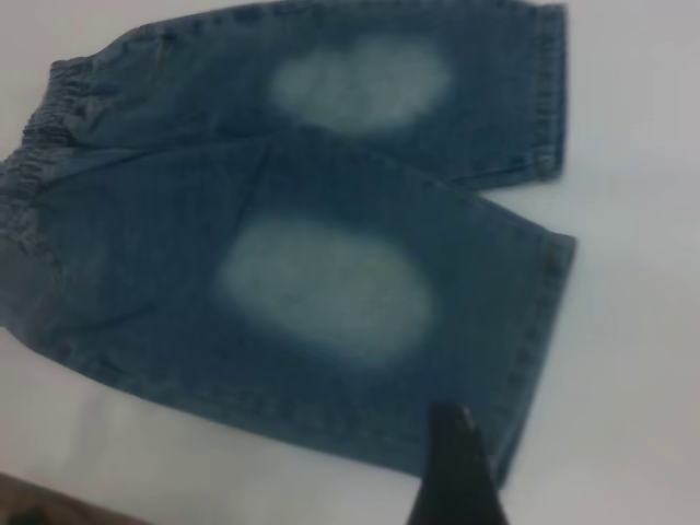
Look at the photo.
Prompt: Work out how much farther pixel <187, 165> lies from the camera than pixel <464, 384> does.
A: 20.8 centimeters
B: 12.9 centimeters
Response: B

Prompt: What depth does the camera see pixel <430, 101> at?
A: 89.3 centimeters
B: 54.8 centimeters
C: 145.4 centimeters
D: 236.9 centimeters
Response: B

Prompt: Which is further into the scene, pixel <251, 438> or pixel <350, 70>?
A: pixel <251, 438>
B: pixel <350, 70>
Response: B

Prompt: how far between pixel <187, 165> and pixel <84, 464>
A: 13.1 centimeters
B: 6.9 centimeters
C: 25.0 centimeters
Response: C

